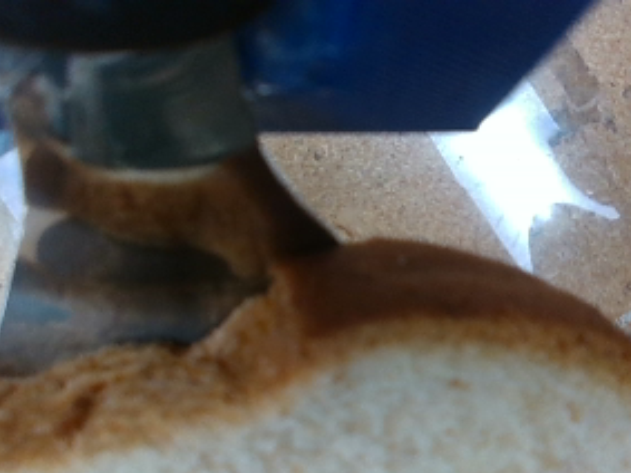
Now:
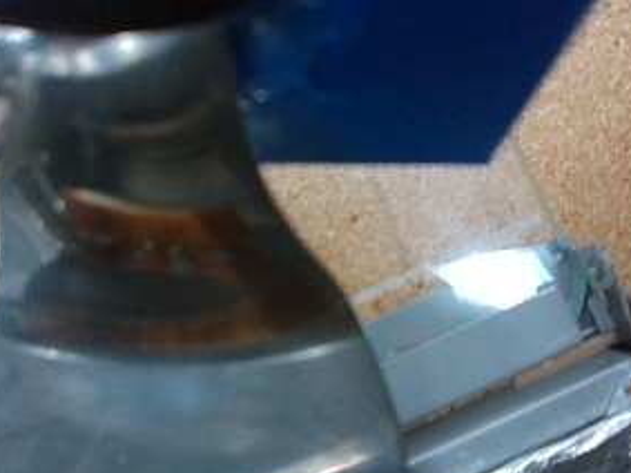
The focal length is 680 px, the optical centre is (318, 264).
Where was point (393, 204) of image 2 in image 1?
[626, 192]
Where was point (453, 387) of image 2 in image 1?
out of view
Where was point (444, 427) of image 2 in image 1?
out of view
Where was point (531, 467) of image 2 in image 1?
out of view
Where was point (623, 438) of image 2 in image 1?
out of view
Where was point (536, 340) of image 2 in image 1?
out of view
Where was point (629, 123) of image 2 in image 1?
out of view
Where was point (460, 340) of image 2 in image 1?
out of view
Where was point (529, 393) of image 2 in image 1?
out of view
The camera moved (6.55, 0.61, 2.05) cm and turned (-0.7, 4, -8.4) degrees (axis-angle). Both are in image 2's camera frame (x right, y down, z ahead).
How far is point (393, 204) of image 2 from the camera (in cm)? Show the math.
Same point in image 1: (626, 192)
Lens distortion: small
Corrected for the turn = (626, 192) rotated by (0.7, -4, 8.4) degrees = (578, 227)
Disparity in x = 578 - 393 = 185 px
Pixels from centre = 578 - 318 = 260 px
Depth = (focal length * move right - pixels from centre * move ahead) / disparity = (680 * 6.55 - 260 * 2.05) / 185 = (4454 - 533) / 185 = 3921 / 185 = 21.2 cm
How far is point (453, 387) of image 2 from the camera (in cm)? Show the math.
Same point in image 1: out of view, so can't triangulate
Depth: about 14.3 cm
